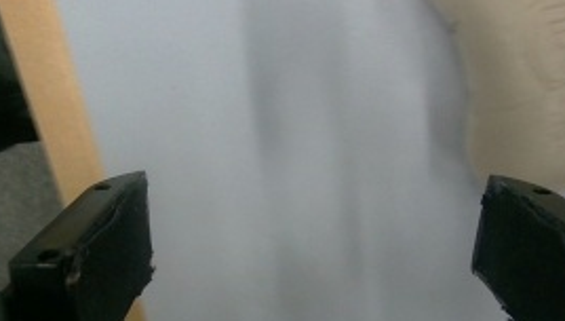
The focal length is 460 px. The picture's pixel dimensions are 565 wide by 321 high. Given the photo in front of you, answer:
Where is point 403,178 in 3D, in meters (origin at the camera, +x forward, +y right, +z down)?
(0.166, 0.043, 0.007)

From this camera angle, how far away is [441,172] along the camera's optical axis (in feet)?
0.538

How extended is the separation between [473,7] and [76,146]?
0.152 meters

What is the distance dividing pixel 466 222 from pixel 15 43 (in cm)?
18.5

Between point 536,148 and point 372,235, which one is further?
point 372,235

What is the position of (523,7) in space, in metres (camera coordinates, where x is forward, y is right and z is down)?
(0.115, 0.059, -0.037)

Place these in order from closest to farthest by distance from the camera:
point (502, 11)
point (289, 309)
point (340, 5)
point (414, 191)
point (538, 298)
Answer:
1. point (538, 298)
2. point (502, 11)
3. point (340, 5)
4. point (414, 191)
5. point (289, 309)

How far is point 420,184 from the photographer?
0.166 m

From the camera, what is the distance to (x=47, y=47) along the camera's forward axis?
0.173 m

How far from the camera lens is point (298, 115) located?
0.524 feet

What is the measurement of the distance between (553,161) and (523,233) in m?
0.054

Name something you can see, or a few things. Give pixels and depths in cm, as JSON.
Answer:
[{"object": "soap", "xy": [549, 55], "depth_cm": 12.0}]

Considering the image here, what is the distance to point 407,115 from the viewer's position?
158mm

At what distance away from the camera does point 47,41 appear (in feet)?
0.566

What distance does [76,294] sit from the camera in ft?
0.214

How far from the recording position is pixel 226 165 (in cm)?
16.7

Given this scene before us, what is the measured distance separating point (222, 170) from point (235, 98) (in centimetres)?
2.7

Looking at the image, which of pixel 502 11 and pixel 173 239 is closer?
pixel 502 11
